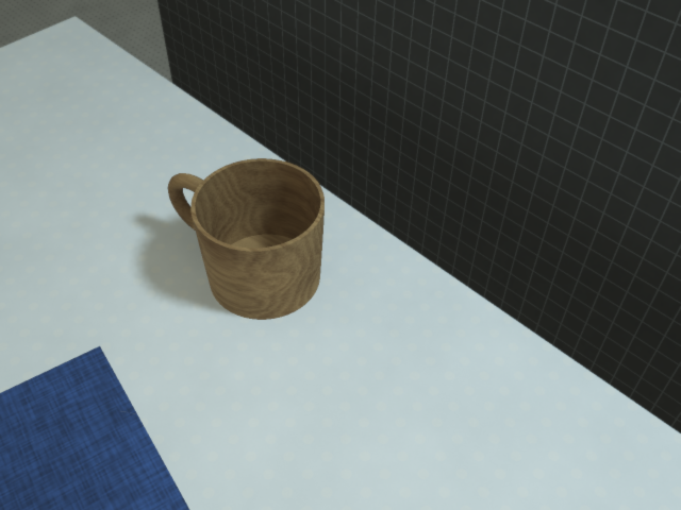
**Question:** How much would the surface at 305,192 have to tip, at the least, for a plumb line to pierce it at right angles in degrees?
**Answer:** 88 deg.

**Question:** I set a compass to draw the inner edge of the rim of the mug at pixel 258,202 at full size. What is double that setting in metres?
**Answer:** 0.076 m.

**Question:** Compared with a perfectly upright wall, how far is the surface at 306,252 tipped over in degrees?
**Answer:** 3 deg.

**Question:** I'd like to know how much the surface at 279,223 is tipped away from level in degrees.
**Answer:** 87 deg.

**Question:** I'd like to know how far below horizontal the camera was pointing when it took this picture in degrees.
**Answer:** 48 deg.

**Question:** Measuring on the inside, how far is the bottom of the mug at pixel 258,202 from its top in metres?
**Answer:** 0.065 m.

